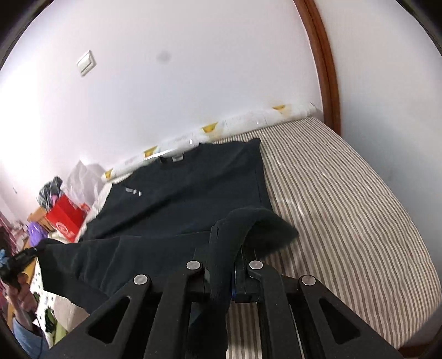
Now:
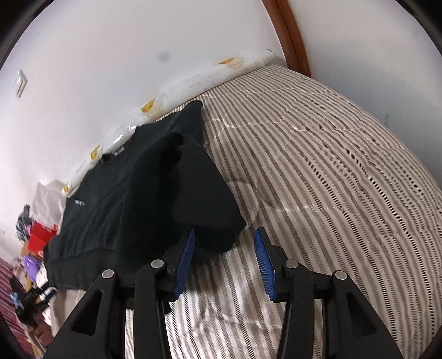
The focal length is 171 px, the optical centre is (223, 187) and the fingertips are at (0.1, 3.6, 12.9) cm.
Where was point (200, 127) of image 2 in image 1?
[260, 159]
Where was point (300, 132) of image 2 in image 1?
[327, 177]
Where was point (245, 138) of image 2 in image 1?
[292, 175]
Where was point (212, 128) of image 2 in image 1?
[268, 161]
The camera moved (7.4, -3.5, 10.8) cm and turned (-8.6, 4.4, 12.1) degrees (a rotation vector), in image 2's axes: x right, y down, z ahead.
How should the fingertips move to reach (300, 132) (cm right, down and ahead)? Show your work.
In image 1: (327, 177)
Lens distortion: too large to triangulate
Depth ≈ 19.8 cm
Right of the camera ≈ 10.0 cm
Down from the camera ≈ -7.2 cm
From the fingertips = (right, down, depth) - fingertips = (10.0, -7.2, 19.8) - (0.1, 3.6, 12.9) = (9.9, -10.8, 6.9) cm
If I closed now, would that point be between the fingertips? no
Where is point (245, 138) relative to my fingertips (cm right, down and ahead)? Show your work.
In image 1: (292, 175)
Lens distortion: too large to triangulate
Depth ≈ 23.1 cm
Right of the camera ≈ 3.1 cm
Down from the camera ≈ -6.9 cm
From the fingertips = (right, down, depth) - fingertips = (3.1, -6.9, 23.1) - (0.1, 3.6, 12.9) = (3.0, -10.5, 10.2) cm
If I closed now, would that point be between the fingertips? no
